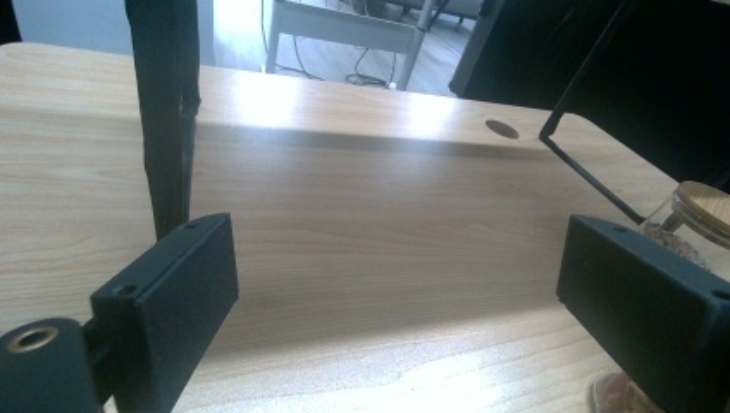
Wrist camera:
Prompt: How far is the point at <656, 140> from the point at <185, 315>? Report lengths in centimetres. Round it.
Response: 103 cm

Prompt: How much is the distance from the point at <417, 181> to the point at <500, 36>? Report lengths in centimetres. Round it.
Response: 122 cm

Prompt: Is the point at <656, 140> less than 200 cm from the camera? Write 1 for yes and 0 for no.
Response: 1

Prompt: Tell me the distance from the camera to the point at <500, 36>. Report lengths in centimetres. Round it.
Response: 133 cm

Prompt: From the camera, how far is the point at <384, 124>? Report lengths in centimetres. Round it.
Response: 43 cm

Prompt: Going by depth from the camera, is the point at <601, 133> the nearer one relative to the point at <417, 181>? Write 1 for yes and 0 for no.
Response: 0

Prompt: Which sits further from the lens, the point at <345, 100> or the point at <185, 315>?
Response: the point at <345, 100>

